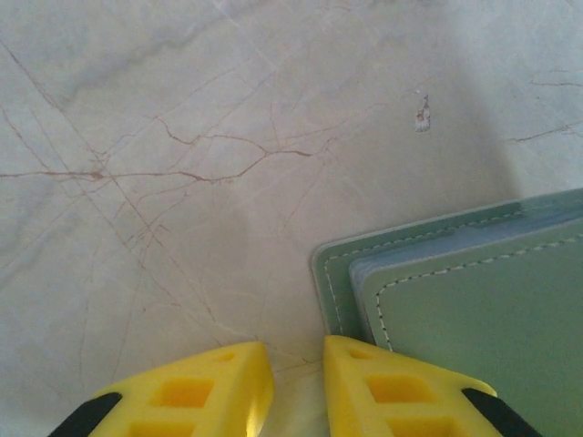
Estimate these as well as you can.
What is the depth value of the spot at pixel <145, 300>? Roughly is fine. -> The camera's distance to the spot at pixel <145, 300> comes out to 84 millimetres.
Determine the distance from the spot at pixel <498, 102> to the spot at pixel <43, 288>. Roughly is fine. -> Taking depth into account, the spot at pixel <498, 102> and the spot at pixel <43, 288> are 136 millimetres apart.
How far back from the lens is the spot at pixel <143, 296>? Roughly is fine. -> In camera coordinates, the spot at pixel <143, 296> has a depth of 84 millimetres.
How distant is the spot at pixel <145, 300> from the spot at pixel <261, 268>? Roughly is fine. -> The spot at pixel <261, 268> and the spot at pixel <145, 300> sit about 29 millimetres from each other.
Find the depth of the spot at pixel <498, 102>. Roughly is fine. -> Relative to the camera, the spot at pixel <498, 102> sits at a depth of 112 millimetres.
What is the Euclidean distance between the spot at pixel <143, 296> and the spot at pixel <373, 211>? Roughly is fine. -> Taking depth into account, the spot at pixel <143, 296> and the spot at pixel <373, 211> are 63 millimetres apart.
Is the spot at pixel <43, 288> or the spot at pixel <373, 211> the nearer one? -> The spot at pixel <43, 288> and the spot at pixel <373, 211> differ in depth, and the closer of them is the spot at pixel <43, 288>.
